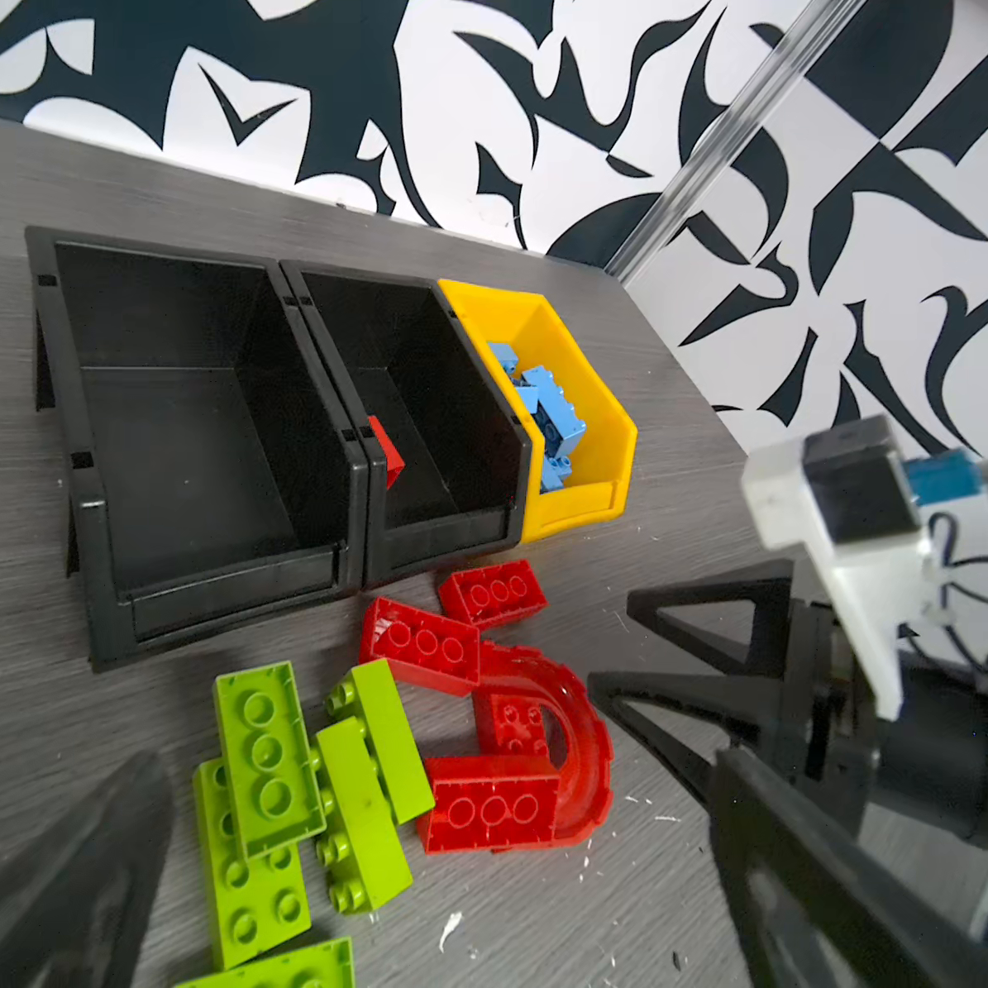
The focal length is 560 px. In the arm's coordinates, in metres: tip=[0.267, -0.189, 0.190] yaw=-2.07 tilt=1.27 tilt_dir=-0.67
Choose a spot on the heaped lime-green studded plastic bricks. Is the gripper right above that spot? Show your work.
Heaped lime-green studded plastic bricks: at (308, 794)
Where the gripper would land: (219, 922)
Gap right in the picture: about 0.024 m
Gap up in the picture: about 0.038 m
Picture right, in the arm's axes = (cos(yaw), sin(yaw)) = (cos(-2.07), sin(-2.07)) = (-0.479, -0.878)
Picture up, in the arm's axes = (-sin(yaw), cos(yaw)) = (0.878, -0.479)
Move = gap right * picture right + gap up * picture up = 0.024 * (-0.479, -0.878) + 0.038 * (0.878, -0.479) = (0.022, -0.039) m
Target = tip + move = (0.267, -0.189) + (0.022, -0.039) = (0.289, -0.228) m
Length of the move = sqrt(0.022^2 + (-0.039)^2) = 0.045 m
Lined up (within 0.02 m)? 0.045 >= 0.02, so no
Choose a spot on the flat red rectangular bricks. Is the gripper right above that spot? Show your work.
Flat red rectangular bricks: at (418, 641)
Where the gripper would land: (219, 922)
Gap right in the picture: about 0.079 m
Gap up in the picture: about 0.120 m
Picture right, in the arm's axes = (cos(yaw), sin(yaw)) = (cos(-2.07), sin(-2.07)) = (-0.479, -0.878)
Picture up, in the arm's axes = (-sin(yaw), cos(yaw)) = (0.878, -0.479)
Move = gap right * picture right + gap up * picture up = 0.079 * (-0.479, -0.878) + 0.120 * (0.878, -0.479) = (0.068, -0.127) m
Target = tip + move = (0.267, -0.189) + (0.068, -0.127) = (0.335, -0.316) m
Length of the move = sqrt(0.068^2 + (-0.127)^2) = 0.144 m
Lined up (within 0.02 m)? 0.144 >= 0.02, so no
